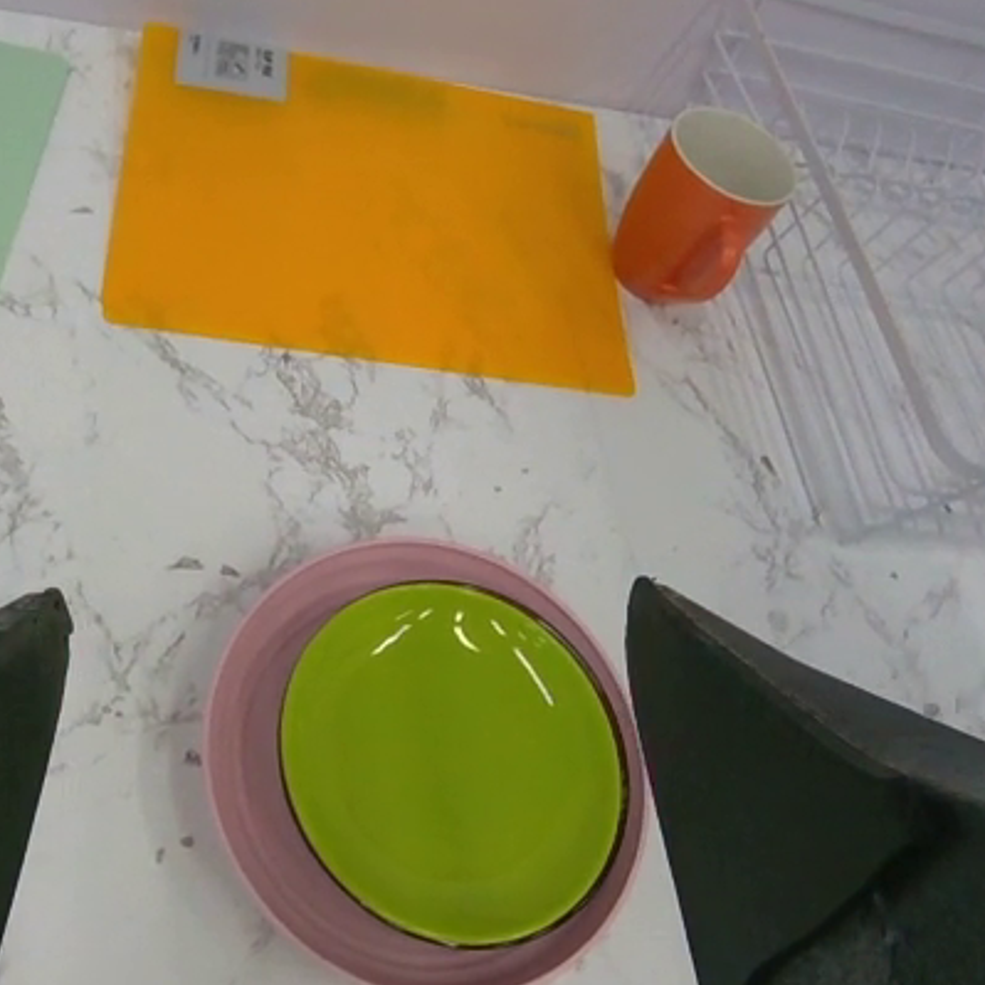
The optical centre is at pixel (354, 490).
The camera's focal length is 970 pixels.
Taking the camera as the origin, where is the orange cup? Express it as x, y, z in centimeters along x right, y down, z forward.
(22.4, -19.2, 59.4)
